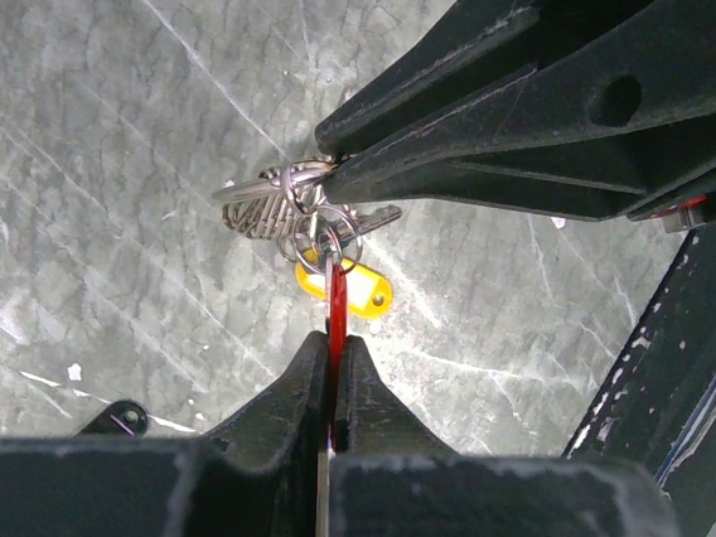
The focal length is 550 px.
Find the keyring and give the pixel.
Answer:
(299,202)

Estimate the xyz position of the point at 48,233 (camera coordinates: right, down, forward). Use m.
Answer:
(-0.134, -0.015, 0.235)

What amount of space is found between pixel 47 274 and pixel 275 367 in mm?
110

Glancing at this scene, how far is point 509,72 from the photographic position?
0.120 metres

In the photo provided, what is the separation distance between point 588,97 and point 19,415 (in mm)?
269

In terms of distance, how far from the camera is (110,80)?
226 mm

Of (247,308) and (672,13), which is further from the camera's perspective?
(247,308)

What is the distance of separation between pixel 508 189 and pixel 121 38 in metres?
0.174

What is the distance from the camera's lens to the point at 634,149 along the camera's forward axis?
12.2 centimetres

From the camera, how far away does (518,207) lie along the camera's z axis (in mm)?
146

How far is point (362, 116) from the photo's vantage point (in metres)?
0.134

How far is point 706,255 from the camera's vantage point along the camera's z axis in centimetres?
28.9

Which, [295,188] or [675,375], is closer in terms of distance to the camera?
[295,188]

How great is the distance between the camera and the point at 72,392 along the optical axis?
0.251 m

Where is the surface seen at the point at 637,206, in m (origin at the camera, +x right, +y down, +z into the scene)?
(0.068, -0.015, 0.131)

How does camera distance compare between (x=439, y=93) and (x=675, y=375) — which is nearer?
(x=439, y=93)

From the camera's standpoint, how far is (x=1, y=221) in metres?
0.231

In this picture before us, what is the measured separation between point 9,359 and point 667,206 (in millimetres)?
264

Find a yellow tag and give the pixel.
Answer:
(349,290)
